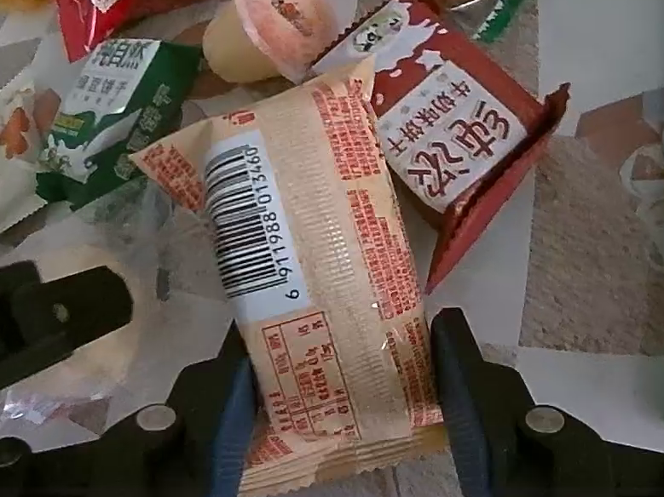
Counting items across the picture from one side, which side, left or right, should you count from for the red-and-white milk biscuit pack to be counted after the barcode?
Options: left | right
left
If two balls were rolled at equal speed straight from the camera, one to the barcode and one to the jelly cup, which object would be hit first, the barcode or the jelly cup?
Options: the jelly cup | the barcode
the barcode
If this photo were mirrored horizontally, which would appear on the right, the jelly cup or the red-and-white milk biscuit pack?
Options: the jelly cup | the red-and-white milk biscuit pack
the jelly cup
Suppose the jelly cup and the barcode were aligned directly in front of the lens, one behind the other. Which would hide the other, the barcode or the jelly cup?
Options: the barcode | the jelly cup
the barcode
